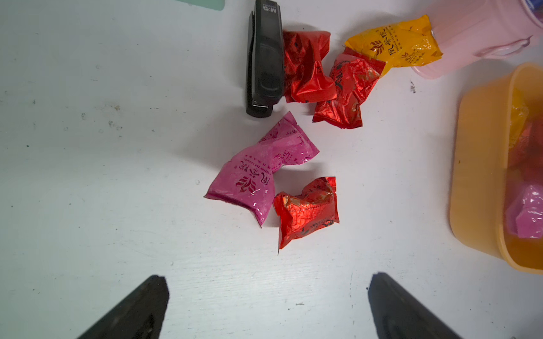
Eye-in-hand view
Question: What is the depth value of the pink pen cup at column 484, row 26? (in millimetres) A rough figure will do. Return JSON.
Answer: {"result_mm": 219}

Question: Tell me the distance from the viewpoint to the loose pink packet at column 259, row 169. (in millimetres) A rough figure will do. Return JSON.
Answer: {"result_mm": 174}

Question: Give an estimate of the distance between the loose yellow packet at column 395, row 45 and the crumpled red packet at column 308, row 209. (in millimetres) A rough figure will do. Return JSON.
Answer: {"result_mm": 198}

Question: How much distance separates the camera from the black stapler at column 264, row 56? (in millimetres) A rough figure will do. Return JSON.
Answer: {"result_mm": 196}

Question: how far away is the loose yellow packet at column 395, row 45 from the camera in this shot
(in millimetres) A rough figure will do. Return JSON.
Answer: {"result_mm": 236}

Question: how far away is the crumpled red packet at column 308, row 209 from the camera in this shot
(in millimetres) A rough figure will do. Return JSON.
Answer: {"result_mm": 200}

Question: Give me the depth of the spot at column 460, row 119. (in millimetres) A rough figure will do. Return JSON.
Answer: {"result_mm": 320}

